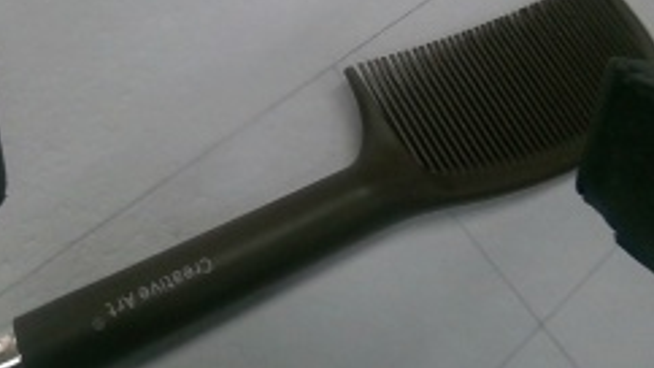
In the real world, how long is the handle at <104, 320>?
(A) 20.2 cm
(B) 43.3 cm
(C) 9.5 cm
C

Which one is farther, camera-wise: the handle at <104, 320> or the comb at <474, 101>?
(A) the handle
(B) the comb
B

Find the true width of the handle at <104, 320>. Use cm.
1.7 cm.

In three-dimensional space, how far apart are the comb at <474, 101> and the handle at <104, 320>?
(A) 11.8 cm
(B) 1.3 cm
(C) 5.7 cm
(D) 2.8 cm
A

